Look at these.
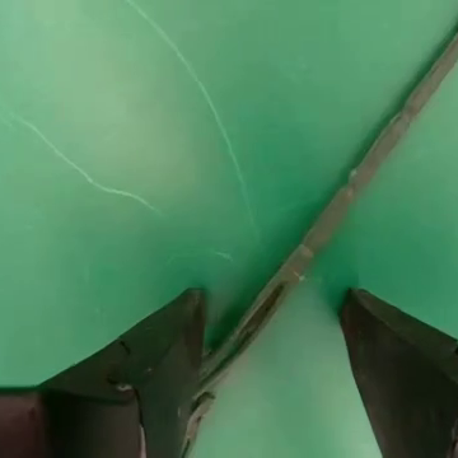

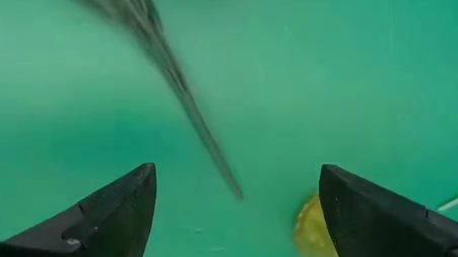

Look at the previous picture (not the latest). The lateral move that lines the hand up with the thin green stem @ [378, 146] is 2 cm to the right.
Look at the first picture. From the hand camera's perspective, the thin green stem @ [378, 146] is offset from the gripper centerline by 4 cm up.
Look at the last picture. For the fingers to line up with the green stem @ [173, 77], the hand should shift 3 cm to the left.
